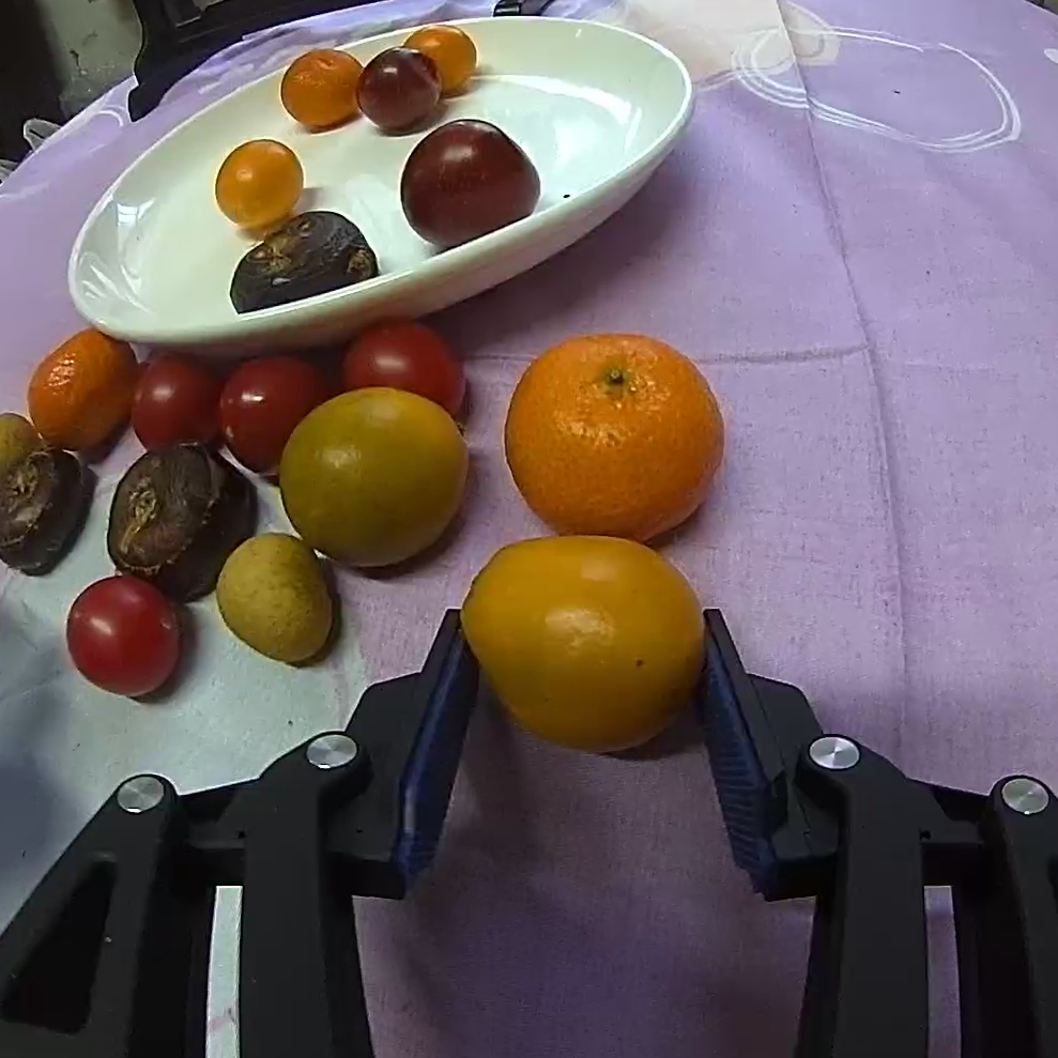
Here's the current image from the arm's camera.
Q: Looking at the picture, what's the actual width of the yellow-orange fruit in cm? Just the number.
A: 3.8
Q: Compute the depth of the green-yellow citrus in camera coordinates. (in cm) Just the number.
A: 12.4
